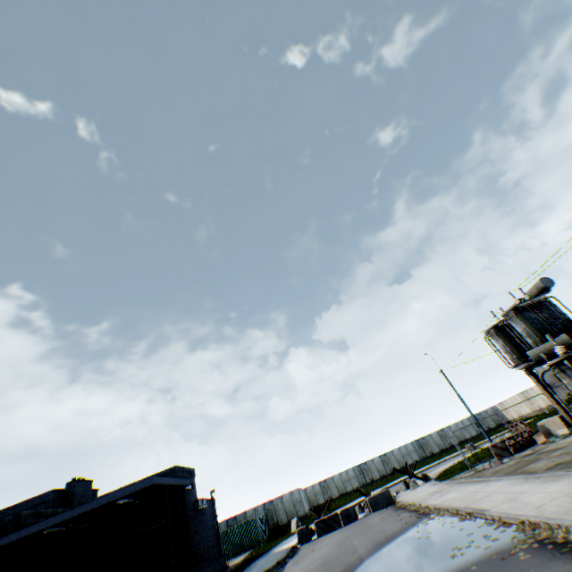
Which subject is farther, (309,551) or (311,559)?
(309,551)

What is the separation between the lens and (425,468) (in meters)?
35.1

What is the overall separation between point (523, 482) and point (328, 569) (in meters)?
7.66

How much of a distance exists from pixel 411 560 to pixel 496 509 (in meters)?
2.87

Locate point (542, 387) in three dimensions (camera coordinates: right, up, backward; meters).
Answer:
(15.27, -6.03, -17.00)

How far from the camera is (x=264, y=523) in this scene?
33656 mm

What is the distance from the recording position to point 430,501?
44.3ft

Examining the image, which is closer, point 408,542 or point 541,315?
point 408,542

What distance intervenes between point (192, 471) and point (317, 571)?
16493 millimetres

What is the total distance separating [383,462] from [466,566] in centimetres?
4920

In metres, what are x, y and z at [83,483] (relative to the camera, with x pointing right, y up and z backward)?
(-16.18, -15.75, -22.86)

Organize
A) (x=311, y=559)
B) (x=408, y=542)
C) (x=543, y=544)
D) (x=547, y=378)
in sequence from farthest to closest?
(x=547, y=378), (x=311, y=559), (x=408, y=542), (x=543, y=544)

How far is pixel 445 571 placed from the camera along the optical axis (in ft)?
21.1

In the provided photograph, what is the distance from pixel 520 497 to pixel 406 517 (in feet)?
23.2

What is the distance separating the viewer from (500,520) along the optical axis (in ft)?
25.6

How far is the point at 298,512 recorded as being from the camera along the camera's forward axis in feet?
116

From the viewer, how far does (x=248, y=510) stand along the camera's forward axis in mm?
36094

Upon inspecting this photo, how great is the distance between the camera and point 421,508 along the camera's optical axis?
551 inches

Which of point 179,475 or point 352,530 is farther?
point 179,475

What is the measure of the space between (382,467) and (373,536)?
41370 mm

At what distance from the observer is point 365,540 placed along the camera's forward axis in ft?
41.6

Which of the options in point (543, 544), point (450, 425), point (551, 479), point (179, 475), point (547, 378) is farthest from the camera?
point (450, 425)

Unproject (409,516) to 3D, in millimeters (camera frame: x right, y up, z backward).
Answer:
(5884, -10939, -13594)
